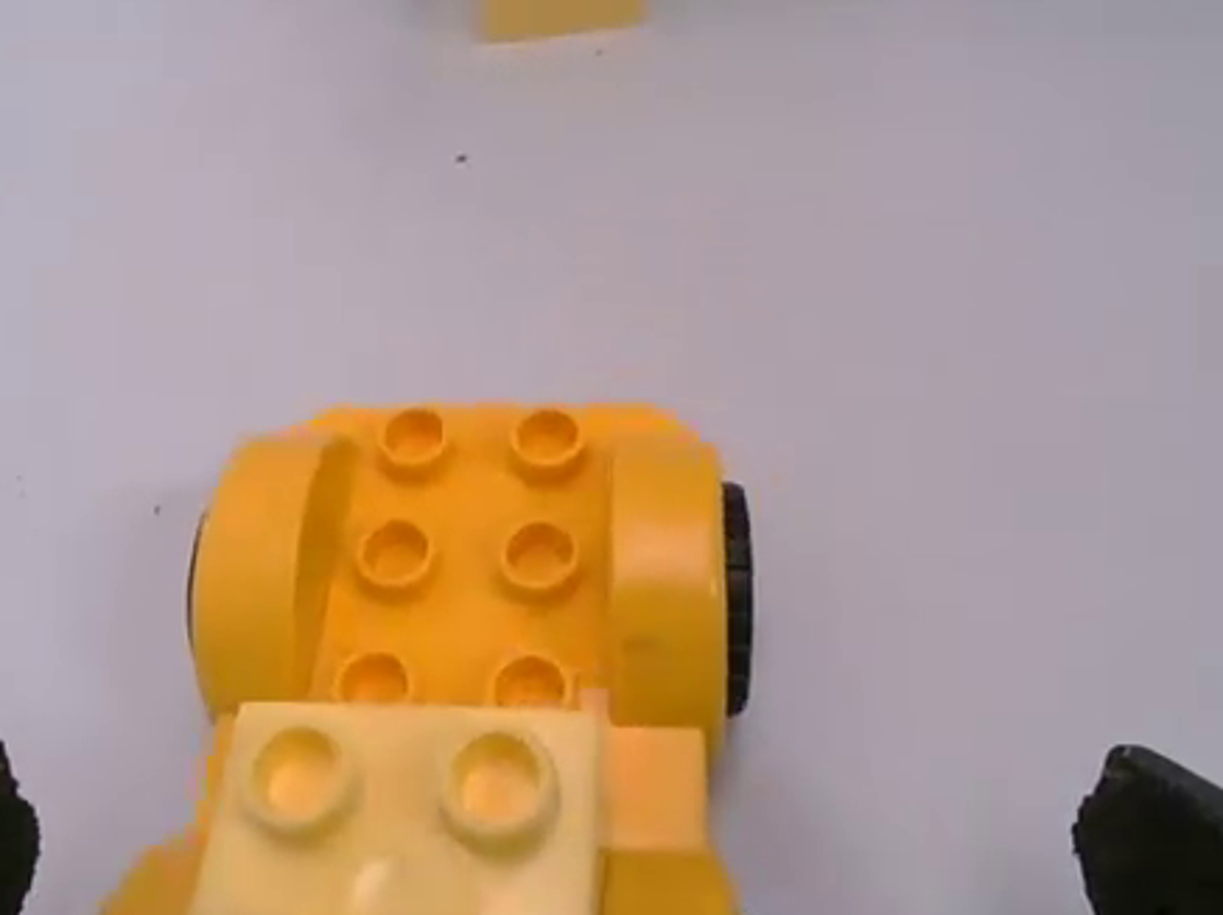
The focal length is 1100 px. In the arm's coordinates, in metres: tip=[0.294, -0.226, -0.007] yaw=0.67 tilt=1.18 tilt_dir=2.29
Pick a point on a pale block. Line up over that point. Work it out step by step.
Pale block: pixel (418, 888)
Going straight down, the gripper lands at: (550, 804)
Error right in the picture ≈ -0.010 m
Error up in the picture ≈ -0.009 m
Picture right, in the arm's axes = (cos(yaw), sin(yaw)) = (cos(0.67), sin(0.67)) = (0.784, 0.621)
Picture up, in the arm's axes = (-sin(yaw), cos(yaw)) = (-0.621, 0.784)
Move = error right × picture right + error up × picture up = -0.010 × (0.784, 0.621) + (-0.009) × (-0.621, 0.784) = (-0.002, -0.013) m
Target = tip + move = (0.294, -0.226) + (-0.002, -0.013) = (0.292, -0.239) m
Distance to move = √((-0.002)² + (-0.013)²) = 0.013 m
Lined up already (within 0.02 m)? 0.013 < 0.02, so yes
